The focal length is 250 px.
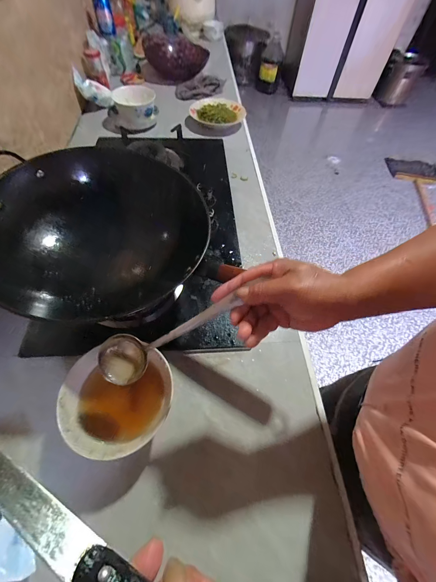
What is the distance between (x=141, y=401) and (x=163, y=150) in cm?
70.9

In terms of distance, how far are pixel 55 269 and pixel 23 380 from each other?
0.191 m

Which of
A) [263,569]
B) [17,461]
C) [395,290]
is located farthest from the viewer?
[17,461]

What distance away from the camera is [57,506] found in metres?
0.139

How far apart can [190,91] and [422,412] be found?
4.079 feet

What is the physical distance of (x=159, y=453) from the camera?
0.369m

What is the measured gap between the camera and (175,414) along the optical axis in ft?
1.286

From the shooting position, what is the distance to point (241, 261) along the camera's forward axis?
1.833ft

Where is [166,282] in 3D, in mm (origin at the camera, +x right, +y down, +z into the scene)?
(-100, -17, 483)

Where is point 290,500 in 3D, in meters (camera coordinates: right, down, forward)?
(0.103, 0.297, 0.351)

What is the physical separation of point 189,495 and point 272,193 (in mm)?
1869

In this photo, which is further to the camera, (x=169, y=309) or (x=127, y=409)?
(x=169, y=309)

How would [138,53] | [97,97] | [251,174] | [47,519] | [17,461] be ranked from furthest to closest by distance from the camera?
1. [138,53]
2. [97,97]
3. [251,174]
4. [17,461]
5. [47,519]

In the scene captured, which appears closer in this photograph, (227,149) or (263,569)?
(263,569)

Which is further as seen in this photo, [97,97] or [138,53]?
[138,53]

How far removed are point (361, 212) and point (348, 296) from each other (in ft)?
6.346

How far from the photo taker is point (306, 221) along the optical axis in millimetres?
1700

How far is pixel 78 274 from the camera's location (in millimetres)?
438

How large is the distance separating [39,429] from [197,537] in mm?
276

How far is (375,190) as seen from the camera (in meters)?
1.960

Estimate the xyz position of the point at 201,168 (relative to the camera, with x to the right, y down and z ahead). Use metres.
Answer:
(-0.048, -0.361, 0.727)

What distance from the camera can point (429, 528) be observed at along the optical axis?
16.8 cm

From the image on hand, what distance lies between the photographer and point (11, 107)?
0.536 m
